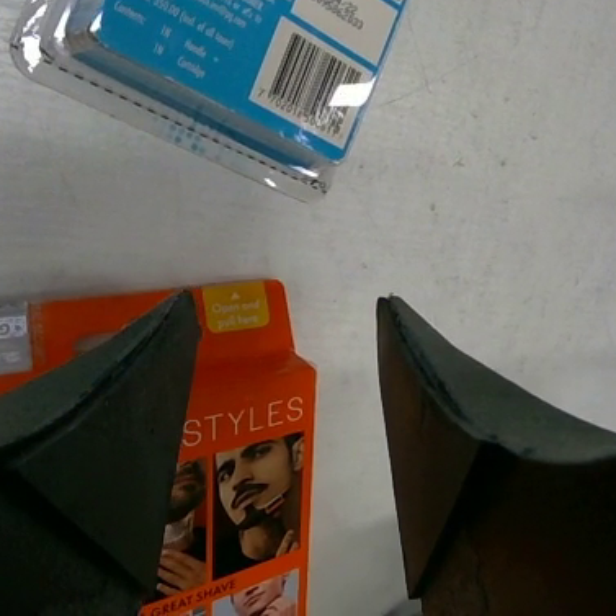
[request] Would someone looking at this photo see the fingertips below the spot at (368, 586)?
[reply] Nope
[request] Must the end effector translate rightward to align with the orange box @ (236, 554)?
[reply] Nope
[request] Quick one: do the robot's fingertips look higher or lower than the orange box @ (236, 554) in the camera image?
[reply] Higher
